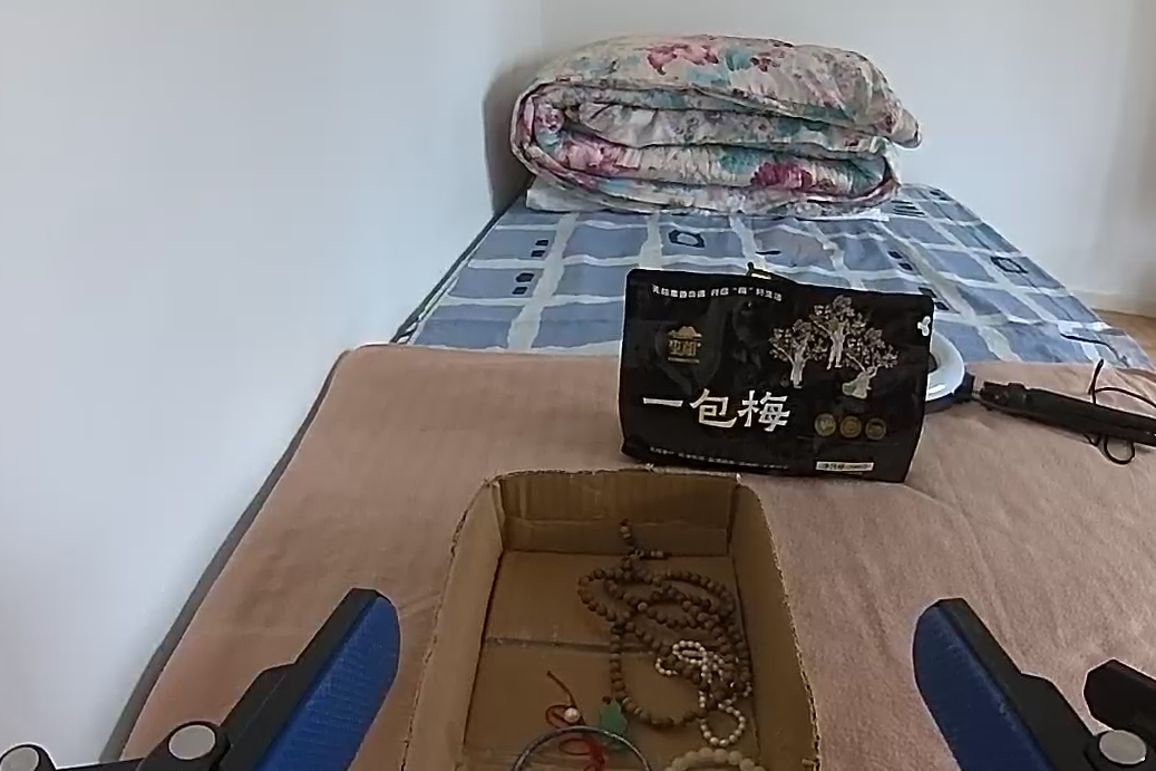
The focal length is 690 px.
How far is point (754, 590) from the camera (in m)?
0.392
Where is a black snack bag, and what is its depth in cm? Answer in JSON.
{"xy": [776, 395], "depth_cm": 51.9}
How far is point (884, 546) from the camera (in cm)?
46.8
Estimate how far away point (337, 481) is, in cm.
50.5
